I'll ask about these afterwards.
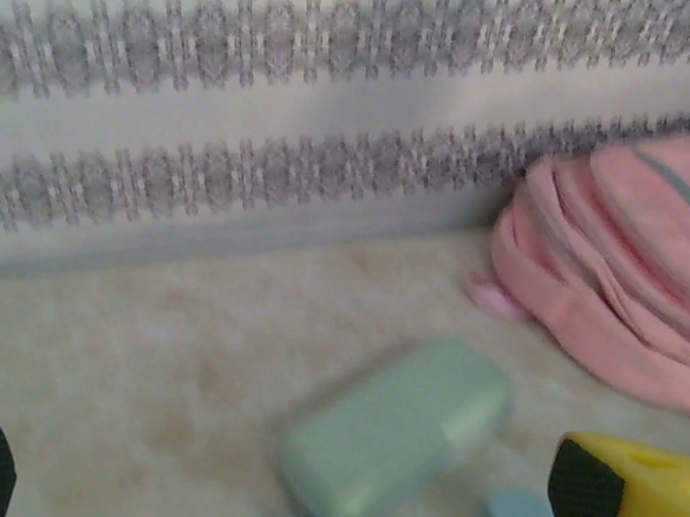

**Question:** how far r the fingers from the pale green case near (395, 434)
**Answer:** roughly 11.0 inches

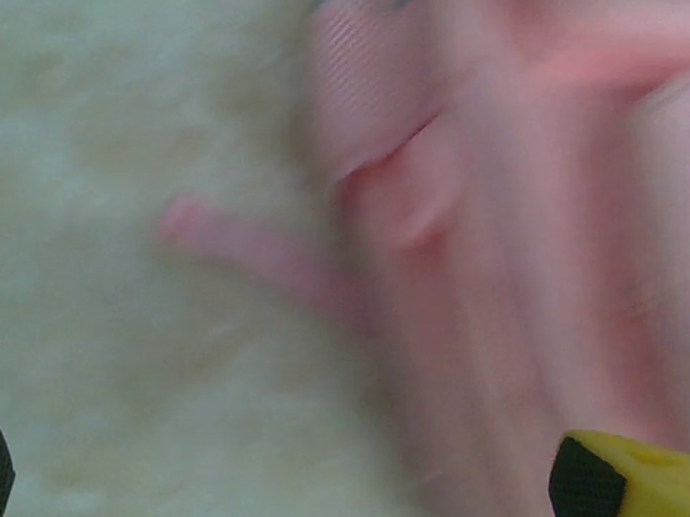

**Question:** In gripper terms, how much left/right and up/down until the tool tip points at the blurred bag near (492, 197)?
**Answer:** 2.5 inches to the right, 0.7 inches up

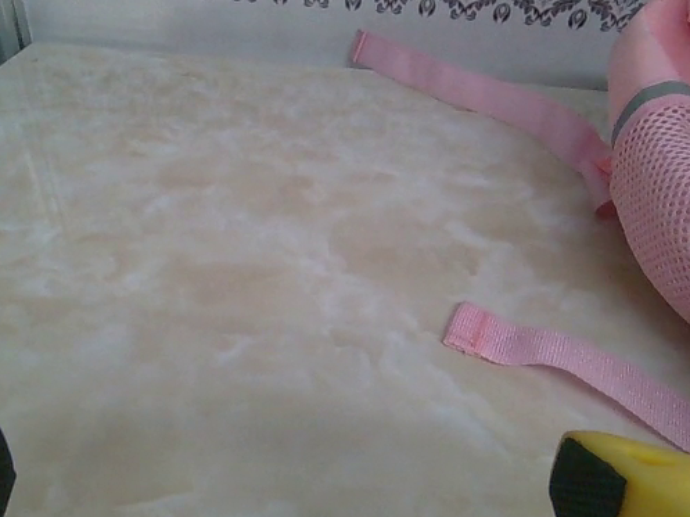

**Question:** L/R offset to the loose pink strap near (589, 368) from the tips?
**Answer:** 4.7 inches to the right

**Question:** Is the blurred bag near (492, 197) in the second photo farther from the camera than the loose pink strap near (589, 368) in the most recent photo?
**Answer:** no

